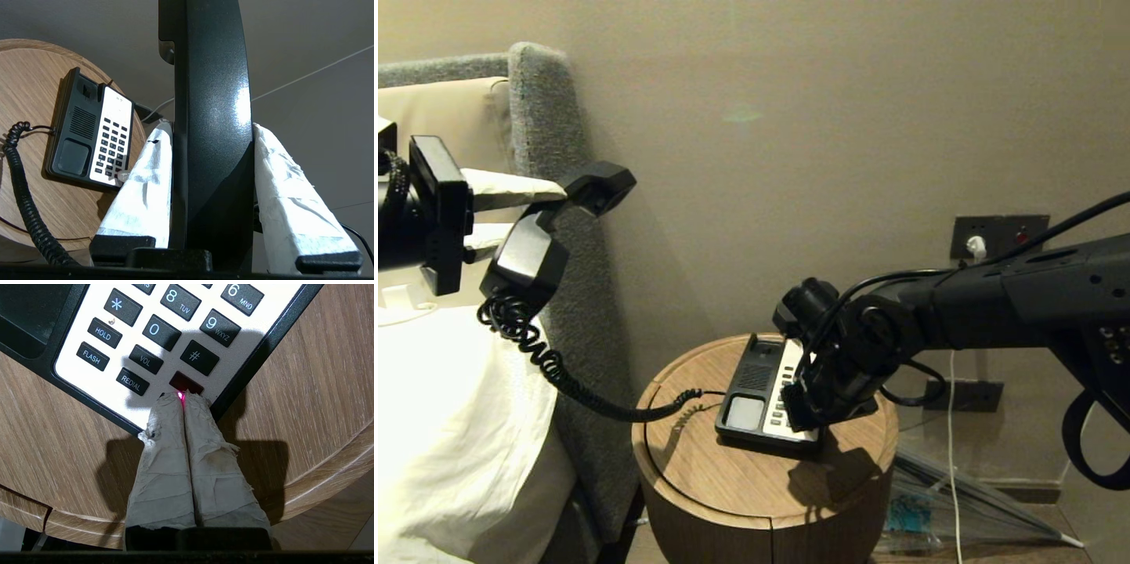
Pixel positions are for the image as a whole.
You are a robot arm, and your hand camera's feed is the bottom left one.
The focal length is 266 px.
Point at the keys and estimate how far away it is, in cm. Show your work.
Pixel: (161, 330)
Endpoints: (147, 324), (176, 342)
Span in the image = √((176 − 147)² + (342 − 324)²) = 34 px
Physical span ≈ 1.5 cm
Distance = focal length × physical span / span in the image = 266 × 1.5 / 34 = 11.7 cm
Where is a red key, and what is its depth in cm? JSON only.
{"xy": [187, 382], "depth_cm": 12.2}
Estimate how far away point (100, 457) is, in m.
0.173
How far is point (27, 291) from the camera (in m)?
0.124
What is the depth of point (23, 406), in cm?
16.6
